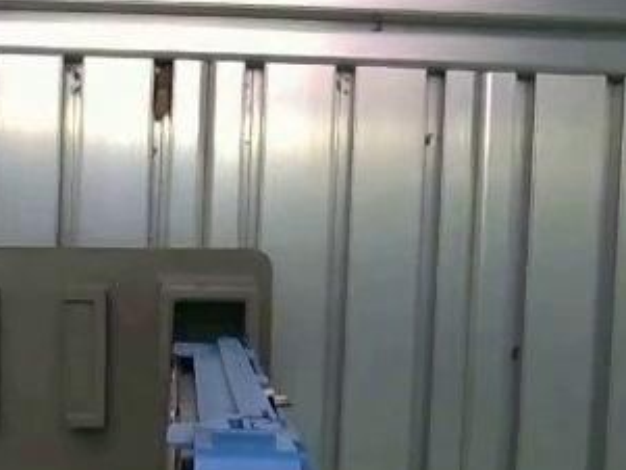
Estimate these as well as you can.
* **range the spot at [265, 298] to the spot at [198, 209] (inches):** 1.9
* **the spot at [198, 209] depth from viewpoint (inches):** 14.3
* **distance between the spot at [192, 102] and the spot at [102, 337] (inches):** 4.3
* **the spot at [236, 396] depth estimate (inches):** 7.2
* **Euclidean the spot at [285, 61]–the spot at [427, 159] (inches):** 3.0
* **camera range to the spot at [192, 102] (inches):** 14.2
